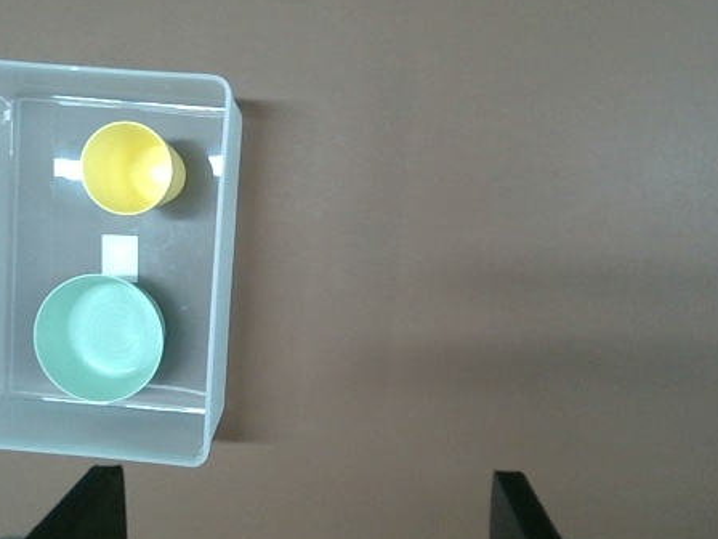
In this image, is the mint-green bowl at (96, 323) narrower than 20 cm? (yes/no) Yes
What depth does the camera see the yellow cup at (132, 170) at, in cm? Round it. Roughly 59 cm from the viewpoint.
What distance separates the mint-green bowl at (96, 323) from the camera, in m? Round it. 0.61 m.
